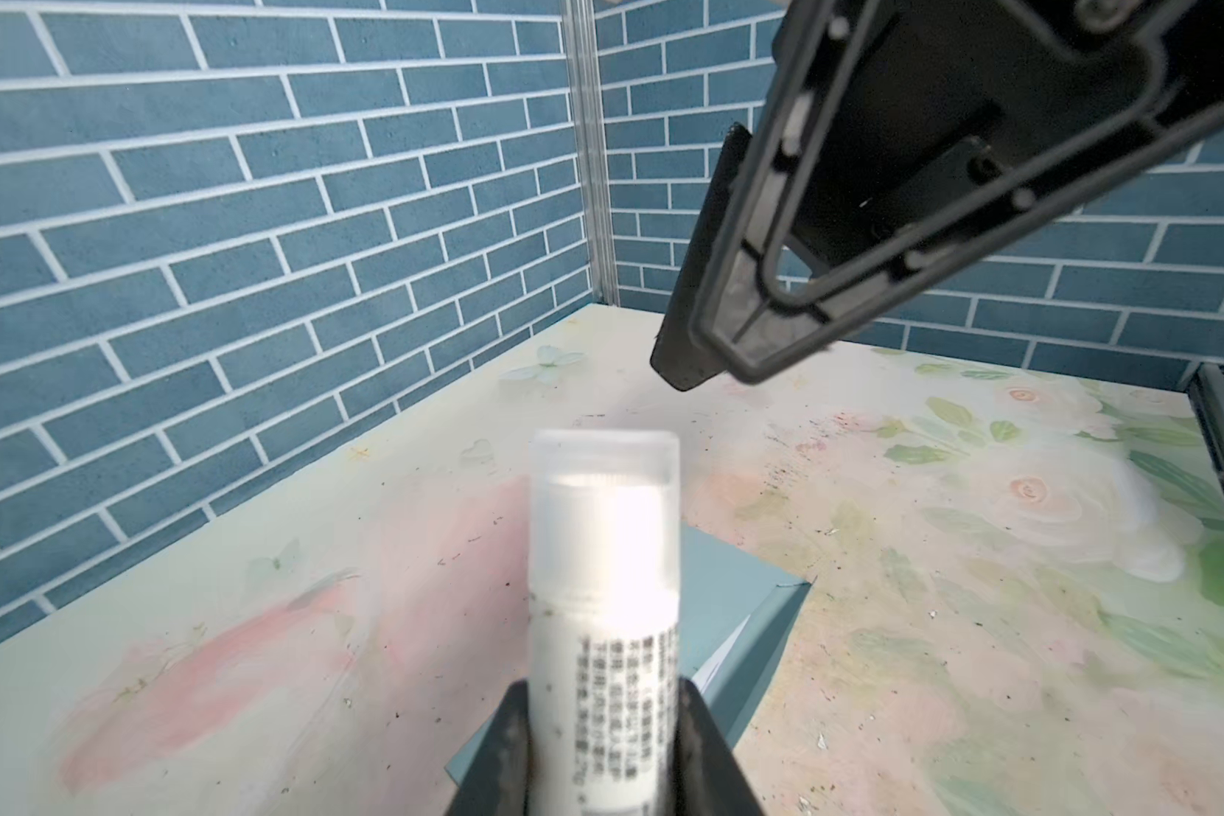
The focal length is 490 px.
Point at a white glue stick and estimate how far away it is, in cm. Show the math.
Position in the image: (603, 582)
Edges: (530, 622), (678, 622)
Apparent size = 678 - 530 = 148 px
True size ≈ 2.2 cm
Distance = focal length · true size / apparent size = 490 · 2.2 / 148 = 7.3 cm
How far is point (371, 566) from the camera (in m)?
0.40
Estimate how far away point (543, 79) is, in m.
0.69
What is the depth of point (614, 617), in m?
0.07
